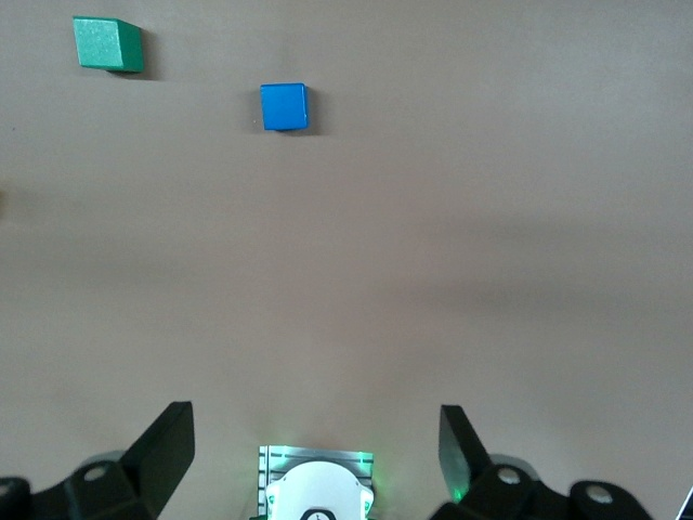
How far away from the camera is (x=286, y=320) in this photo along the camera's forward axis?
2.051ft

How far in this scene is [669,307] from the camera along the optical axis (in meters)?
0.620

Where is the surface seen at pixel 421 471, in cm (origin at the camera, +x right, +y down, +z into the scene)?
(12.7, 36.7, 72.9)

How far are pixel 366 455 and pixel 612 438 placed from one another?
418mm

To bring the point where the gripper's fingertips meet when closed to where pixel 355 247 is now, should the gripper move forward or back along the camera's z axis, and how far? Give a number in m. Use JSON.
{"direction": "forward", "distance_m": 0.423}

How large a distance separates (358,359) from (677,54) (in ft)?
1.878

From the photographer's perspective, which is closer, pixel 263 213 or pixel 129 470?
pixel 129 470

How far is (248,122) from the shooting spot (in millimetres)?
529

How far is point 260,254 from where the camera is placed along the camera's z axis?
589mm

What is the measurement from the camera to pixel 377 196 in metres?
0.562

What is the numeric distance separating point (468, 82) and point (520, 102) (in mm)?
71

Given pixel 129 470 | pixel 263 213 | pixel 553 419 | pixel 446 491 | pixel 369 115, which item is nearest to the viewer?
pixel 129 470

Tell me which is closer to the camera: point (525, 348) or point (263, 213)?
point (263, 213)

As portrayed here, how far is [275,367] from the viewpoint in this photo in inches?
25.73

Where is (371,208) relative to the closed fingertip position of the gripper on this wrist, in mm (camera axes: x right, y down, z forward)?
(41, -132, 404)

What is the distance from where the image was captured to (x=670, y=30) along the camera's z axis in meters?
0.495

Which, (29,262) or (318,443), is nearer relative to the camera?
(29,262)

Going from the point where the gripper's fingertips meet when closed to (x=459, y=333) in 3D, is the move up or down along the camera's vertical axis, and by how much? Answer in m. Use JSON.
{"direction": "down", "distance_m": 0.048}

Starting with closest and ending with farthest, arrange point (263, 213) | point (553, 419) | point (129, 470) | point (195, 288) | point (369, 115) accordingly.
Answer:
point (129, 470) < point (369, 115) < point (263, 213) < point (195, 288) < point (553, 419)

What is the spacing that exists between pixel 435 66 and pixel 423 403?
0.498 meters

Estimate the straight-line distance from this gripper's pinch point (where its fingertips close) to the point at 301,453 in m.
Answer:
0.616

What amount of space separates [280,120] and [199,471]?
611 millimetres

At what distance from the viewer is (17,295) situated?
1.997ft

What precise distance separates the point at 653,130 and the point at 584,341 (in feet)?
1.024

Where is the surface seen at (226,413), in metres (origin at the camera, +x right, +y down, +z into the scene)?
(-0.201, 0.248, 0.684)

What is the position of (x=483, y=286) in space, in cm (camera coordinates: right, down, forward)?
(19.5, 3.6, 60.7)

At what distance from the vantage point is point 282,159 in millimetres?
545
